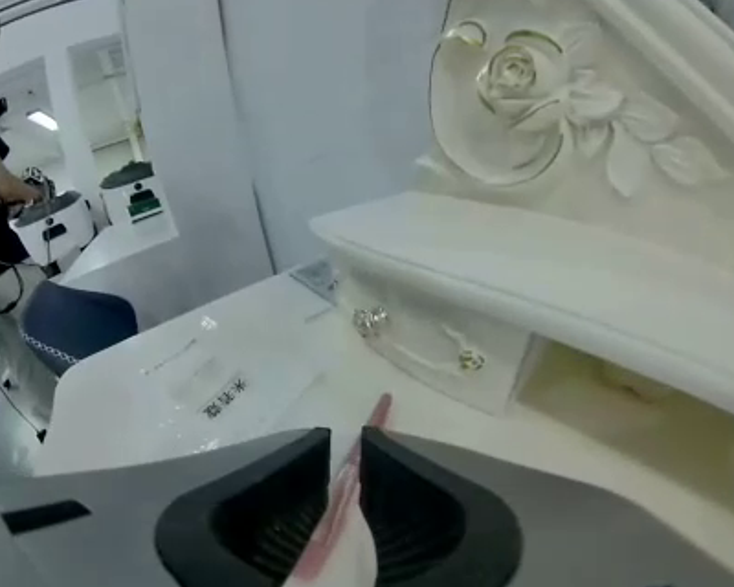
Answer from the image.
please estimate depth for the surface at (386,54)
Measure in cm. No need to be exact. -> 26 cm
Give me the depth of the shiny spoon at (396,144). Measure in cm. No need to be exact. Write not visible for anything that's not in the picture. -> not visible
